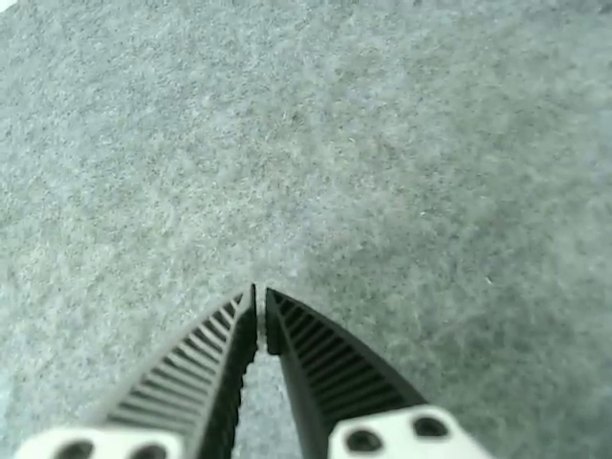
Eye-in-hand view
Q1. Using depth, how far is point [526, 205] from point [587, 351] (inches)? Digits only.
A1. 2.1

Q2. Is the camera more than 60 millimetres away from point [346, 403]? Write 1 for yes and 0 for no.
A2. 1

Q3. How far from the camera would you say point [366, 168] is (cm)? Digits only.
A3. 18.4

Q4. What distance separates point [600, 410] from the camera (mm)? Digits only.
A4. 131

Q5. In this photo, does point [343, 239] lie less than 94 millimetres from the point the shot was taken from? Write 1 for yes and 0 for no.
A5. 0

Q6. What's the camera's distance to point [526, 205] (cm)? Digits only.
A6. 15.8

